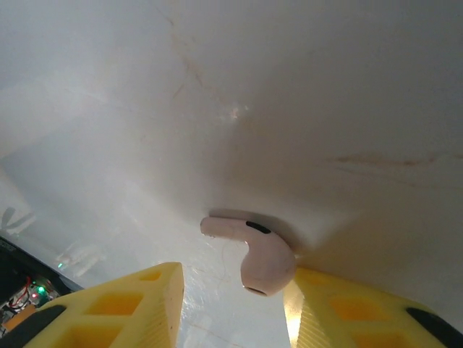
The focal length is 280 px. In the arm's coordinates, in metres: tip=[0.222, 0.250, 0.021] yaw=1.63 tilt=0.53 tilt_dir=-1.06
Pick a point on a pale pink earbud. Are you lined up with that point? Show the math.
Pale pink earbud: at (269, 262)
Spot straight below the gripper: (244, 257)
Error right in the picture ~ 0.012 m
Error up in the picture ~ 0.018 m
Picture right, in the arm's axes = (cos(yaw), sin(yaw)) = (cos(1.63), sin(1.63)) = (-0.059, 0.998)
Picture up, in the arm's axes = (-sin(yaw), cos(yaw)) = (-0.998, -0.059)
Move = error right * picture right + error up * picture up = 0.012 * (-0.059, 0.998) + 0.018 * (-0.998, -0.059) = (-0.019, 0.011) m
Goal = tip + move = (0.222, 0.250) + (-0.019, 0.011) = (0.203, 0.261) m
Distance to move = sqrt((-0.019)**2 + 0.011**2) = 0.022 m
Lined up (within 0.02 m)? 0.022 >= 0.02, so no
